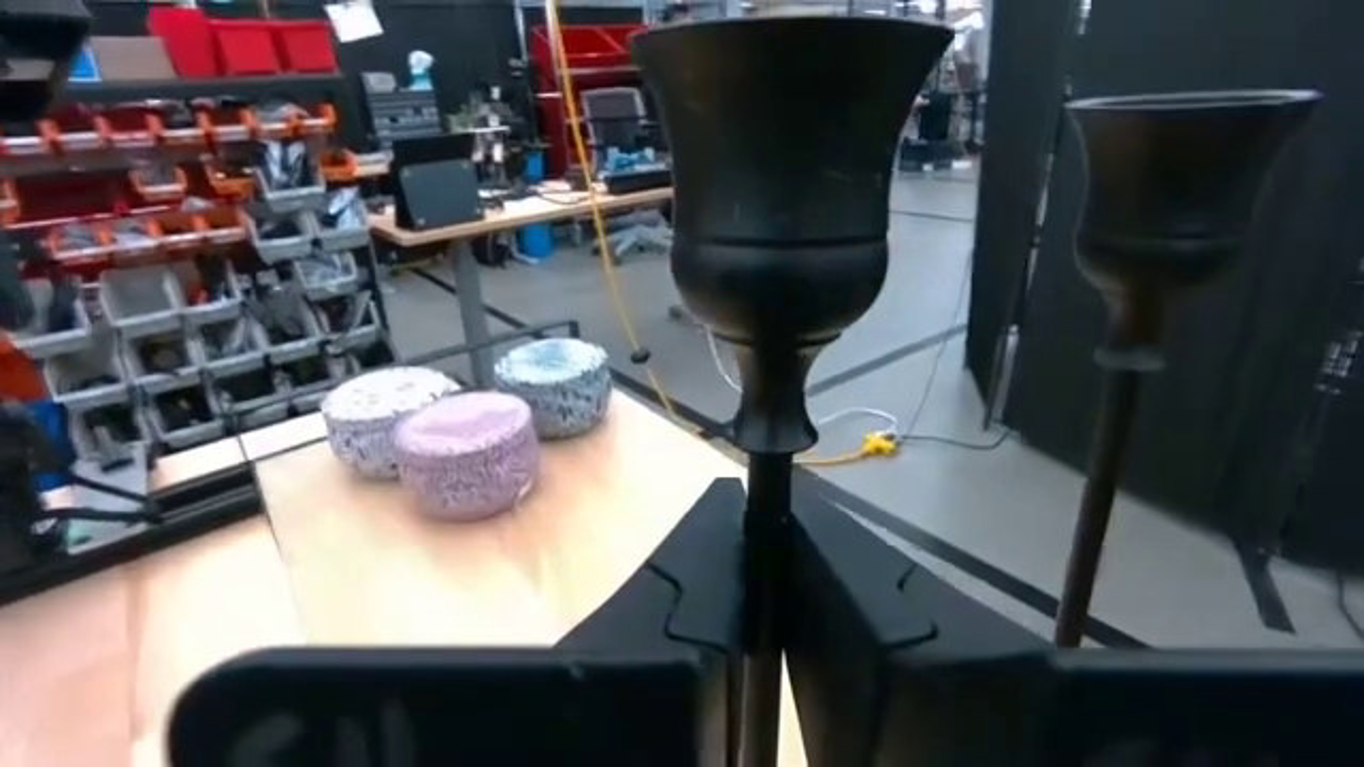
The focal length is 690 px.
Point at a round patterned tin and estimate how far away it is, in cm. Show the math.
Location: (380, 395)
Endpoints: (342, 462), (411, 367)
Size in the image = √((411 - 342)² + (462 - 367)²) = 117 px
Physical size ≈ 6.0 cm
Depth = focal length × physical size / size in the image = 690 × 6.0 / 117 = 35.4 cm
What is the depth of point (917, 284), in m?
3.910
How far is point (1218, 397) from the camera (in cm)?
171.0
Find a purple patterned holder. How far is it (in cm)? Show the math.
Location: (465, 444)
Endpoints: (400, 468), (537, 445)
Size in the image = √((537 - 400)² + (468 - 445)²) = 139 px
Physical size ≈ 5.9 cm
Depth = focal length × physical size / size in the image = 690 × 5.9 / 139 = 29.3 cm
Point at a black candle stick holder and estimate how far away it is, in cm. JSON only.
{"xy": [1181, 148], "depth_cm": 9.9}
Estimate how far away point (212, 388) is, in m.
2.064
